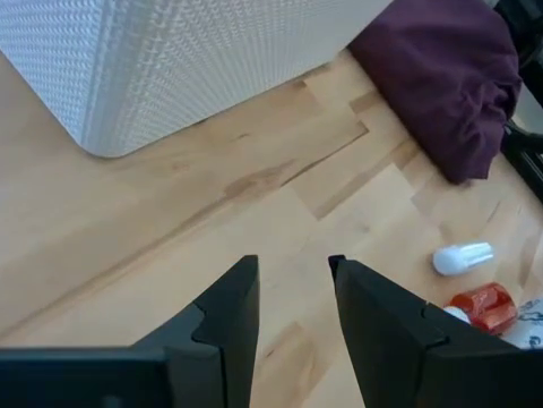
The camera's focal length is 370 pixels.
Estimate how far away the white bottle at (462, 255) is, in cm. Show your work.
Physical size ≈ 2.8 cm
Endpoints: (460, 245), (466, 271)
Size in pixels = √((466 - 460)² + (271 - 245)²) = 27 px
Distance from the camera = focal length × physical size / size in pixels = 370 × 2.8 / 27 = 38.4 cm
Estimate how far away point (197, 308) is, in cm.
7.1
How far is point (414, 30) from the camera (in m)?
0.476
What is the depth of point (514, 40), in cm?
50.9
